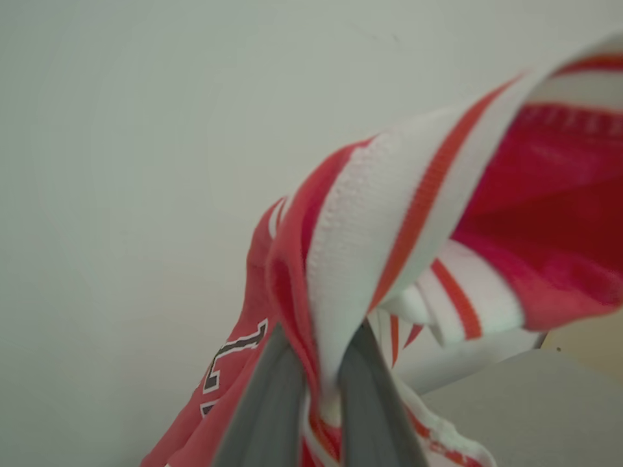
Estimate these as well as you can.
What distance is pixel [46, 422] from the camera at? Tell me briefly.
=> It's roughly 31.5 cm from the lens.
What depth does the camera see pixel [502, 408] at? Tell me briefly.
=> Roughly 43.5 cm.
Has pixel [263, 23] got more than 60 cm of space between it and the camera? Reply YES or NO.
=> NO
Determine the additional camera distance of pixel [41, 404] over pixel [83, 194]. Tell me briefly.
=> Pixel [41, 404] is 4.1 cm farther back.
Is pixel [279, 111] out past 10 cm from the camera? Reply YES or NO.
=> YES
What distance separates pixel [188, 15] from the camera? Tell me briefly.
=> About 25.5 cm from the camera.
